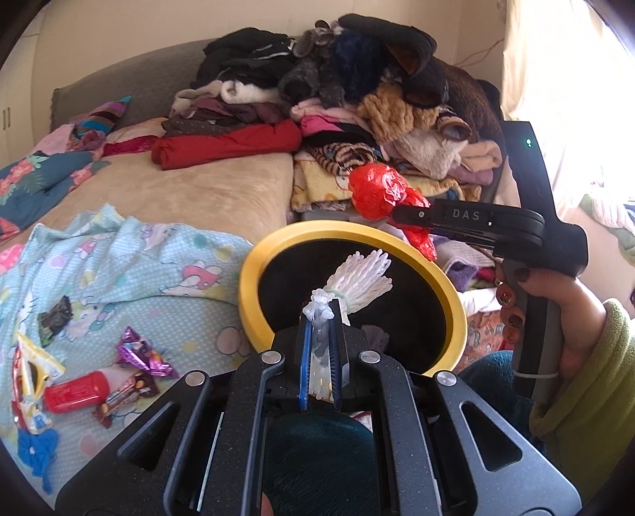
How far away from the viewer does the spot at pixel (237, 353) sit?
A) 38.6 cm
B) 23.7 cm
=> B
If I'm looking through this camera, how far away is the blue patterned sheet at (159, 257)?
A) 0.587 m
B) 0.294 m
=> B
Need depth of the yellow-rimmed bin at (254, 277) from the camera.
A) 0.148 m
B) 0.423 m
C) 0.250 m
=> C
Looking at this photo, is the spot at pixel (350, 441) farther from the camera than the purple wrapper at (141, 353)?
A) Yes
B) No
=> B
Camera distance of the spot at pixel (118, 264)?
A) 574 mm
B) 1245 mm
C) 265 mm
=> C
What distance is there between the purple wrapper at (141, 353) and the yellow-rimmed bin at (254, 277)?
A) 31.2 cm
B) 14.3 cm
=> B
